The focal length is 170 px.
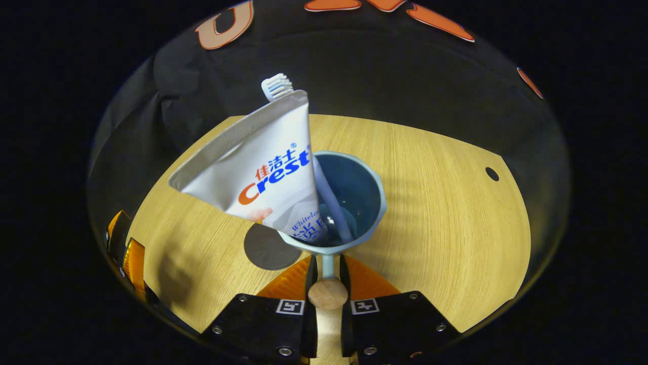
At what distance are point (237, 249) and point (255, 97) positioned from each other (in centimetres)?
53.3

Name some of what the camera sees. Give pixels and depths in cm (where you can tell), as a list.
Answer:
- coaster (271, 247): 19.0 cm
- toothbrush (277, 86)
- toothpaste (258, 167): 5.5 cm
- cup (349, 203)

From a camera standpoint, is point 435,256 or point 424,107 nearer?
point 435,256

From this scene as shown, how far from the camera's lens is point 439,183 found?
244 mm

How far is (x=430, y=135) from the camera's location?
35.0 centimetres

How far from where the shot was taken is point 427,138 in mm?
340

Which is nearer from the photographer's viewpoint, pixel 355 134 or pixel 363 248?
pixel 363 248

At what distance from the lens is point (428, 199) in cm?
22.3

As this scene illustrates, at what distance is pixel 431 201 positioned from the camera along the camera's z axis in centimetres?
22.0

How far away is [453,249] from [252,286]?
277 millimetres

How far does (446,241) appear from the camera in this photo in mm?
173

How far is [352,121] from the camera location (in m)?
0.397

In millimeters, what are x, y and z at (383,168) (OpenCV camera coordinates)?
(101, -40, 274)

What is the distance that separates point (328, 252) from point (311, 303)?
40mm

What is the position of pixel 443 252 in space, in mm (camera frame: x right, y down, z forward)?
(161, 101, 163)

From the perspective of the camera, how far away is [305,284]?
85mm

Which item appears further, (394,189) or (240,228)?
(394,189)

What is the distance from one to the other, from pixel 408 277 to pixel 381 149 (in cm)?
26.7
